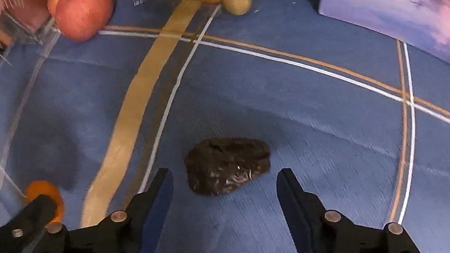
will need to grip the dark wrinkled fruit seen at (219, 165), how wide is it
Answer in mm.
34 mm
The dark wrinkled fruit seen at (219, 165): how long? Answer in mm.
52 mm
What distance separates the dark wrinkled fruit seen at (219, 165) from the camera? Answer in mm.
134 mm
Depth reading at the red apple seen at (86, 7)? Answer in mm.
191 mm
